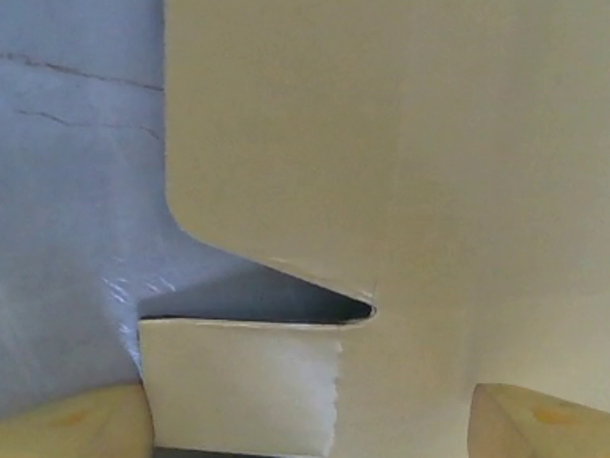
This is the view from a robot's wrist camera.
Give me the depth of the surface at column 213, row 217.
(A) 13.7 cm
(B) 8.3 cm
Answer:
B
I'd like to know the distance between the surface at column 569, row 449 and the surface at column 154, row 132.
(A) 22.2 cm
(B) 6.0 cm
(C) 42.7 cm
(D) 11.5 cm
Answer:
B
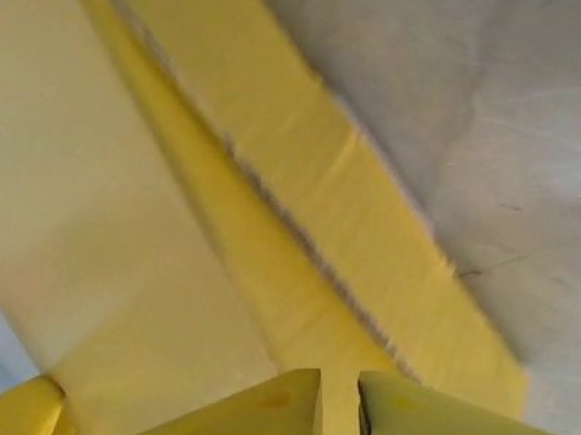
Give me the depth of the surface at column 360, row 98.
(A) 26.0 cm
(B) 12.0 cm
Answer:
B
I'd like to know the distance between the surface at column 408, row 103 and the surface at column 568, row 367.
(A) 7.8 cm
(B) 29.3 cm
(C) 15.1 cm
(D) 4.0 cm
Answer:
A
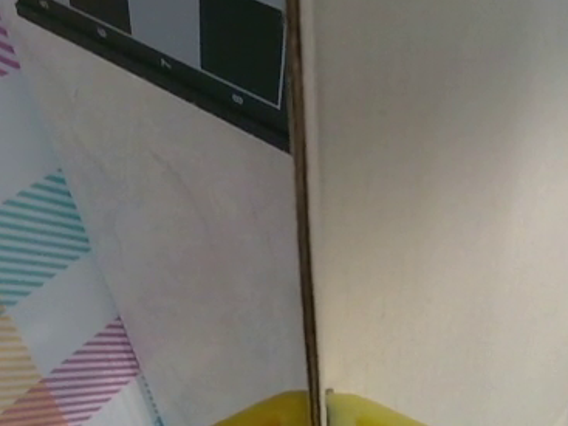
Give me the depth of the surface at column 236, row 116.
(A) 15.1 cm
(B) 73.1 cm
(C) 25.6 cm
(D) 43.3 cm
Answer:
C
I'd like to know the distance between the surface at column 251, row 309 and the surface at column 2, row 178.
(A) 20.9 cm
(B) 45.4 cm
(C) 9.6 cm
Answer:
A
